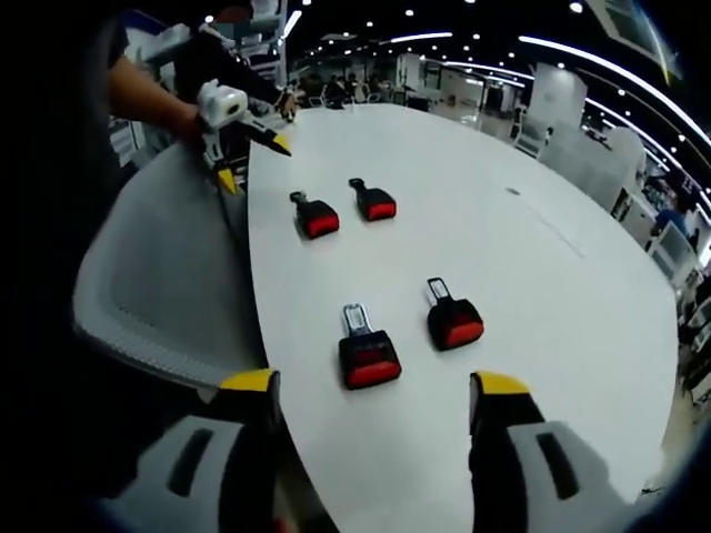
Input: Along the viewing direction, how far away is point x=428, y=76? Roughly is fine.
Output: 379 cm
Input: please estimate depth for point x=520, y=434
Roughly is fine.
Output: 5 cm
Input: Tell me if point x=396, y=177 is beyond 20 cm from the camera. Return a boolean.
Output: true
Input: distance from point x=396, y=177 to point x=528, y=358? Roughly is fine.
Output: 43 cm
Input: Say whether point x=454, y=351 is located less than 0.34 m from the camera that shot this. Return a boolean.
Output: true
